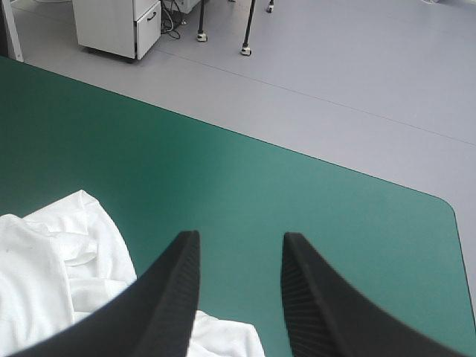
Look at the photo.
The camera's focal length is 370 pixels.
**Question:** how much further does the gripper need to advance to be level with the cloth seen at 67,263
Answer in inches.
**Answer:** ~12.1 in

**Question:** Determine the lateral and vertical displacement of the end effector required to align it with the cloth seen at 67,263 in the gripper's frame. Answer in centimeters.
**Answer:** Left 22.8 cm, down 22.8 cm

